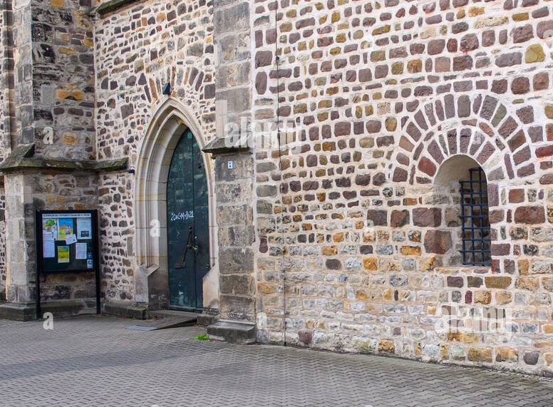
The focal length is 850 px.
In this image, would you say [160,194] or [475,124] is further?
[160,194]

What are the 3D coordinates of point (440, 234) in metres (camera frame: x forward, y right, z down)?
(8.52, 1.64, 0.31)

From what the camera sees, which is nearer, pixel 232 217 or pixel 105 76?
pixel 232 217

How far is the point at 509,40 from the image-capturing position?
7790 mm

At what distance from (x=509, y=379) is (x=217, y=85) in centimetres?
533

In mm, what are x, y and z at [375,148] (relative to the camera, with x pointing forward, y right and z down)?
(9064, 1055, -588)

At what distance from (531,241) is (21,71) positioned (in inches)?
394

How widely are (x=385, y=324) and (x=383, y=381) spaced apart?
1.32 metres

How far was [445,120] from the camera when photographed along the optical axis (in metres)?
8.34

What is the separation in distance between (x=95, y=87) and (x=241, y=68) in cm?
523

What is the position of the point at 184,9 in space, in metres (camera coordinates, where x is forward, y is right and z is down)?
(12.49, -1.36, -2.88)

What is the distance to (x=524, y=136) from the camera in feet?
25.2

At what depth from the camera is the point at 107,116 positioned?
14.6 metres

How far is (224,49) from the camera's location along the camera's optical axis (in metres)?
10.7

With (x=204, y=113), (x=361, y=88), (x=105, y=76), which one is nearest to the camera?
(x=361, y=88)

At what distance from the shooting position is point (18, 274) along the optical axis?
14.1 m

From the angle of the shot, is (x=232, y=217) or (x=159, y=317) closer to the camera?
(x=232, y=217)

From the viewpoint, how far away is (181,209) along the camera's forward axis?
43.5ft

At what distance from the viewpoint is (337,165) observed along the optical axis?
9495 mm

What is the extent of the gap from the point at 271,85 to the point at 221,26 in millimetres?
1232

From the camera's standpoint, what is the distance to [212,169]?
1228 centimetres

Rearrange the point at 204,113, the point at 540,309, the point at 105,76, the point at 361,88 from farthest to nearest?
the point at 105,76 → the point at 204,113 → the point at 361,88 → the point at 540,309

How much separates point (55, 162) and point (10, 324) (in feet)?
9.08
